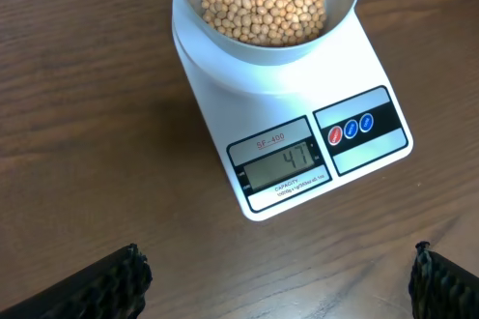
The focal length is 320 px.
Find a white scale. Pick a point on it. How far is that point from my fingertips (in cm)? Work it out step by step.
Where the fingertips would meet: at (279, 269), depth ≈ 9.5 cm
White scale: at (290, 99), depth ≈ 24.6 cm
Forward = object depth - fingertip depth = 24.6 - 9.5 = 15.1 cm
Right of the fingertips ≈ 0.7 cm
Down from the fingertips ≈ -8.0 cm
Distance = √(forward² + right² + down²) = √(15.1² + 0.7² + (-8.0)²) = 17.1 cm
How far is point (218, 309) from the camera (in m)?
0.232
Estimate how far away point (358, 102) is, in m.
0.255
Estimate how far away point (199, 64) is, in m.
0.227
